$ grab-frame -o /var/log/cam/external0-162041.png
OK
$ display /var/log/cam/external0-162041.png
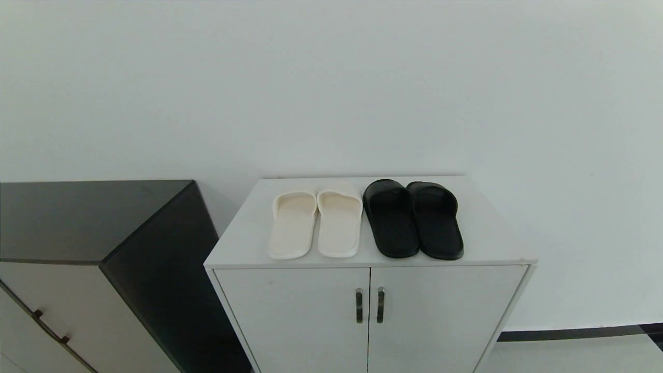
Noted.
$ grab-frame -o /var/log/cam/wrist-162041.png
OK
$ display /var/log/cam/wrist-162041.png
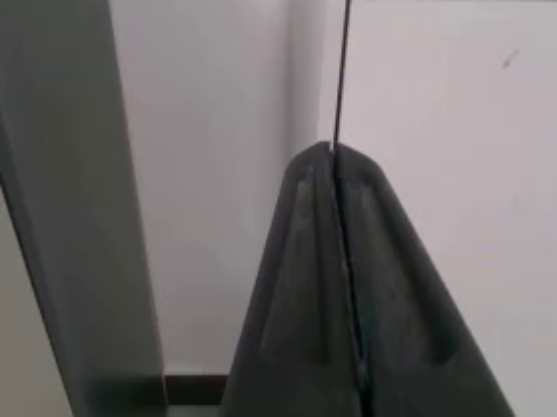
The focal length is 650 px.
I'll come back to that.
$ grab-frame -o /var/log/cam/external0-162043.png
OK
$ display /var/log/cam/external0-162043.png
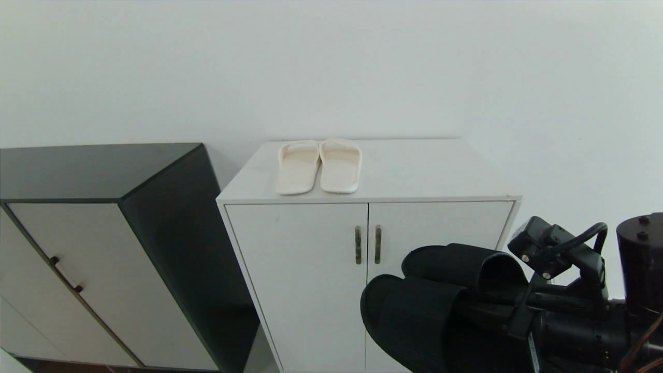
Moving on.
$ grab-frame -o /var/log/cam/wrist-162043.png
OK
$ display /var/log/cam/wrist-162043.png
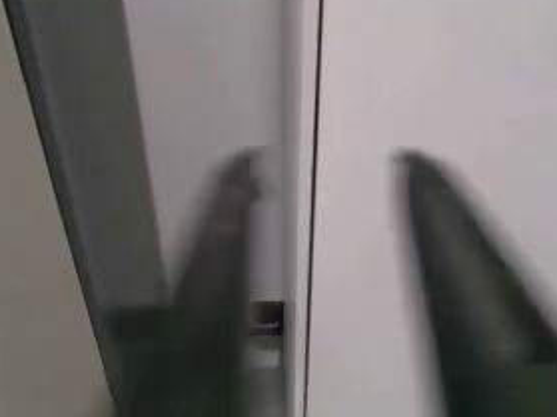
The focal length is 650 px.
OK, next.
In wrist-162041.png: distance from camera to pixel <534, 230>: 12in.
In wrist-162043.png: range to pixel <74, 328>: 17in.
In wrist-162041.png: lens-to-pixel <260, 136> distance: 20in.
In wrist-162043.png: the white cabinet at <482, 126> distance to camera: 14in.
